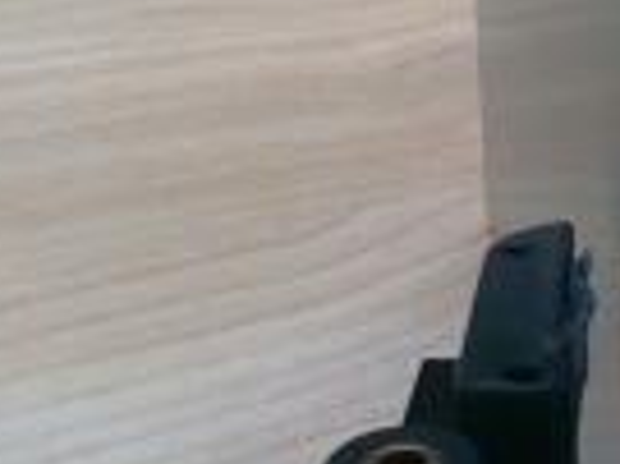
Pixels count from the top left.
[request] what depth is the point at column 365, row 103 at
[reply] 0.234 meters from the camera.
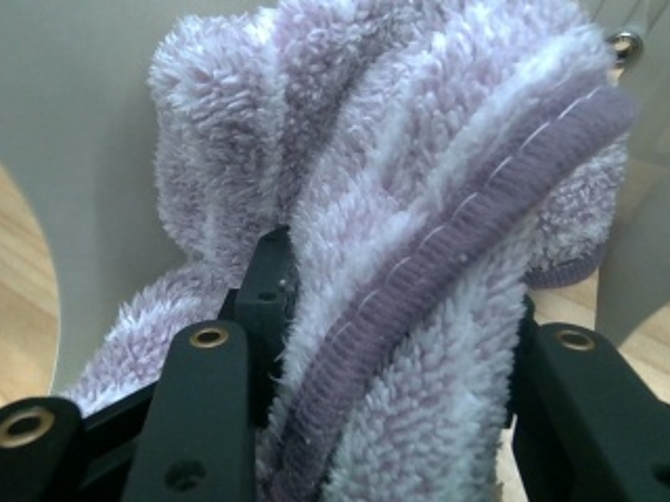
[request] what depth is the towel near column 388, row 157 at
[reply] 0.072 meters from the camera.
